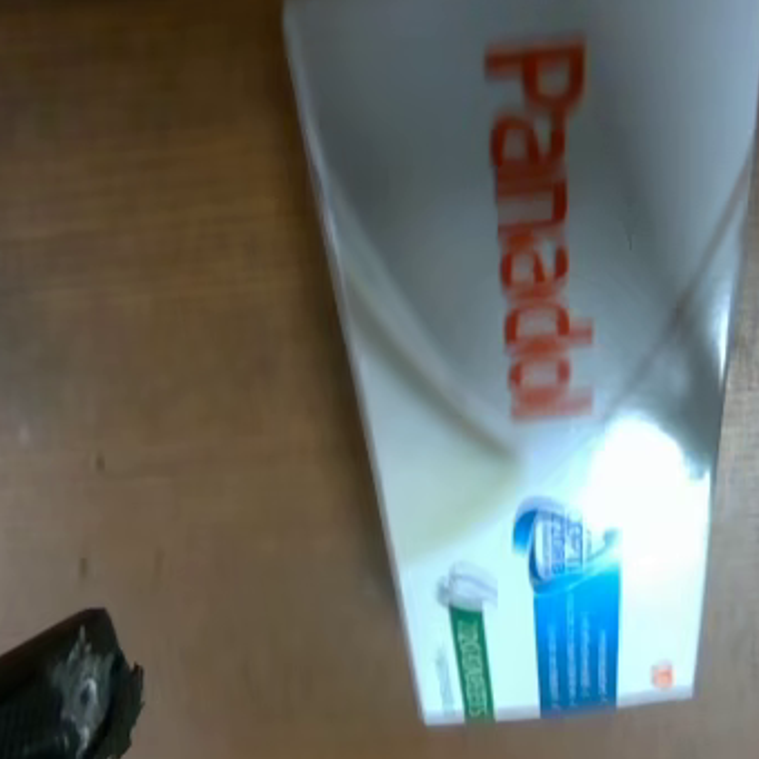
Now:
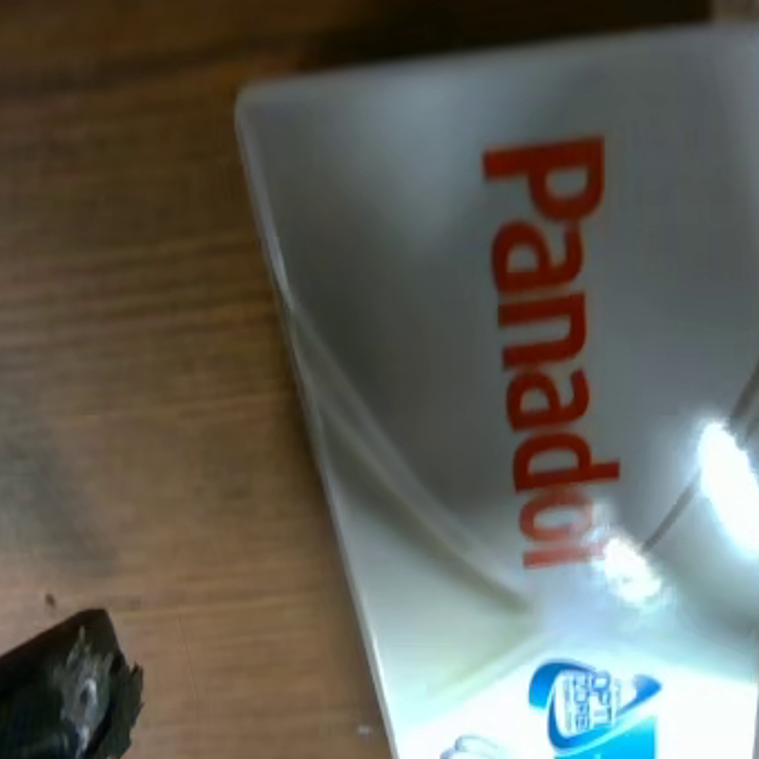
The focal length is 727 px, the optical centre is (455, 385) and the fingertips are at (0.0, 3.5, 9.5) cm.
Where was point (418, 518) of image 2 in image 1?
[423, 369]
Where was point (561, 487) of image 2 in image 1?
[544, 349]
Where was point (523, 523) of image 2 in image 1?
[511, 380]
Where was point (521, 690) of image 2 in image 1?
[506, 533]
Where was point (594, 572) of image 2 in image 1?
[570, 426]
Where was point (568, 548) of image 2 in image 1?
[548, 403]
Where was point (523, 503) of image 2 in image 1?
[512, 362]
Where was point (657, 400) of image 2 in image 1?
[625, 276]
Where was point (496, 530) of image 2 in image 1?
[488, 385]
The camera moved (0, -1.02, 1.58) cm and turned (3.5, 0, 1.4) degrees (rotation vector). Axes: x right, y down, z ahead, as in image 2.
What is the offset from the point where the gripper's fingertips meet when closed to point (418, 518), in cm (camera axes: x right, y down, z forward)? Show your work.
Match in image 1: (423, 369)
Lens distortion: small
Corrected for the turn = (423, 369) rotated by (-3.5, 0, -1.4) degrees = (423, 414)
Parallax in y = 414 - 518 = -104 px
Pixels from centre = 414 - 385 = 29 px
Depth = (focal length * move down - pixels from centre * move ahead) / parallax = (727 * (-1.02) - 29 * 1.58) / (-104) = (-741.54 - 45.82) / (-104) = -787.36 / (-104) = 7.6 cm
Right of the camera = (x - centre x) * depth / focal length = (418 - 455) * 7.6 / 727 = -0.4 cm
Down from the camera = (y - centre y) * depth / focal length = (518 - 385) * 7.6 / 727 = 1.4 cm
Offset = (right, down, depth) - fingertips = (-0.4, 1.4, 7.6) - (0.0, 3.5, 9.5) = (-0.4, -2.1, -1.9) cm
Between the fingers? no
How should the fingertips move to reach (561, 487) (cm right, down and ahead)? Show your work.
Match in image 1: (544, 349)
Lens distortion: small
Corrected for the turn = (544, 349) rotated by (-3.5, 0, -1.4) degrees = (544, 391)
Parallax in y = 391 - 487 = -96 px
Pixels from centre = 391 - 385 = 6 px
Depth = (focal length * move down - pixels from centre * move ahead) / parallax = (727 * (-1.02) - 6 * 1.58) / (-96) = (-741.54 - 9.48) / (-96) = -751.02 / (-96) = 7.8 cm
Right of the camera = (x - centre x) * depth / focal length = (561 - 455) * 7.8 / 727 = 1.1 cm
Down from the camera = (y - centre y) * depth / focal length = (487 - 385) * 7.8 / 727 = 1.1 cm
Offset = (right, down, depth) - fingertips = (1.1, 1.1, 7.8) - (0.0, 3.5, 9.5) = (1.1, -2.4, -1.7) cm
Between the fingers? no
